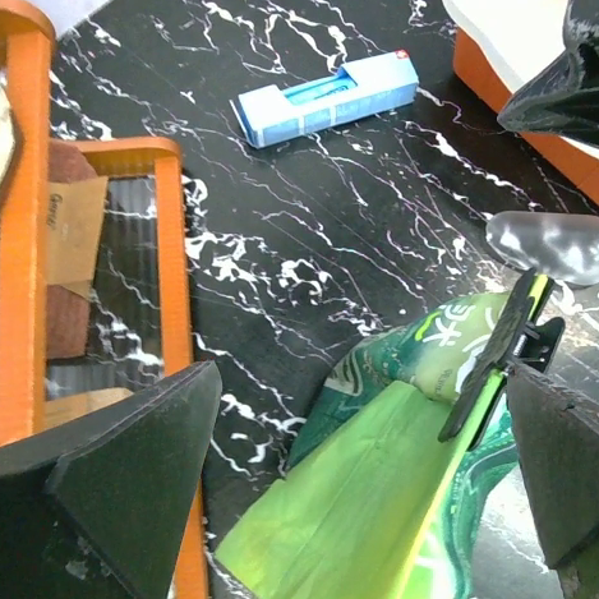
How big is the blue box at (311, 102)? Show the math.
True span ≈ 16.4 cm
Endpoints: (241, 123), (415, 72)
Apparent span = sqrt((415 - 241)^2 + (123 - 72)^2) = 181 px
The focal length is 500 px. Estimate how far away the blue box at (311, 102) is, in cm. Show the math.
Depth = focal length * true span / apparent span = 500 * 16.4 / 181 = 45.3 cm
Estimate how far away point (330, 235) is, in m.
0.438
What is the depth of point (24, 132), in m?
0.266
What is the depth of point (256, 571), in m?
0.224
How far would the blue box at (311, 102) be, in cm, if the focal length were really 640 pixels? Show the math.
Depth = focal length * true span / apparent span = 640 * 16.4 / 181 = 58.0 cm
